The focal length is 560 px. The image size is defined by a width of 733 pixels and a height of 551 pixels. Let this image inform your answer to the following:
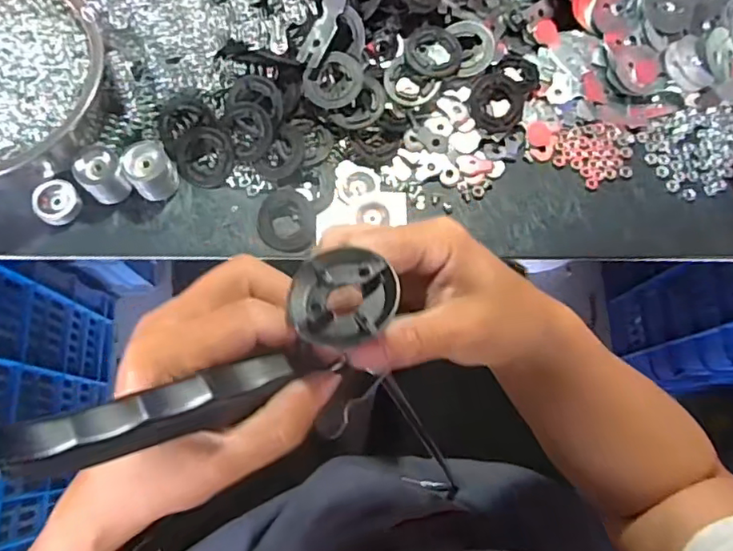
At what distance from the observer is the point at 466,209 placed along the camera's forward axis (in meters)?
0.47

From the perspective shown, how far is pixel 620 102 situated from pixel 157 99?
40.5cm

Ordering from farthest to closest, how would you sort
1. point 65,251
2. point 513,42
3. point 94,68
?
point 513,42 → point 65,251 → point 94,68

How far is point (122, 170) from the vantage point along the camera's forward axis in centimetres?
43.6

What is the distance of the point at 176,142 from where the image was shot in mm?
468

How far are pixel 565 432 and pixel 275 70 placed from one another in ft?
1.14

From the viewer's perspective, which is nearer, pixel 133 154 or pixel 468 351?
pixel 468 351

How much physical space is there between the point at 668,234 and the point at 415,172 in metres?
0.21

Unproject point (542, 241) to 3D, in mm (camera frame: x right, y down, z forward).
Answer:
(145, -28, 466)

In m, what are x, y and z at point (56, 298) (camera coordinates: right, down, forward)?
(-0.457, 0.033, 0.819)

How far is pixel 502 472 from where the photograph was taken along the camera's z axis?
49.6 centimetres

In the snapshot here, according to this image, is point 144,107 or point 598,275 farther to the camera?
point 598,275

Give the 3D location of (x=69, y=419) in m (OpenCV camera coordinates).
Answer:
(-0.094, 0.046, 0.177)

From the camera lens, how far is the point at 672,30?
1.621 feet

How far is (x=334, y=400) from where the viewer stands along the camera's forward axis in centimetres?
26.7

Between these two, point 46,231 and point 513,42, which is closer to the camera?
point 46,231

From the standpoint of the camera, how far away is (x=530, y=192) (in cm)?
48.0

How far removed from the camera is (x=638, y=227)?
0.47 m

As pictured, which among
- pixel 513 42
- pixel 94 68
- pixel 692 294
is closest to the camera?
pixel 94 68

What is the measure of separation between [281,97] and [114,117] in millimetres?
151

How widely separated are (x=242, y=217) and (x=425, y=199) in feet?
0.50

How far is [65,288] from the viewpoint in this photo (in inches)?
34.35

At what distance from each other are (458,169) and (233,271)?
0.29m
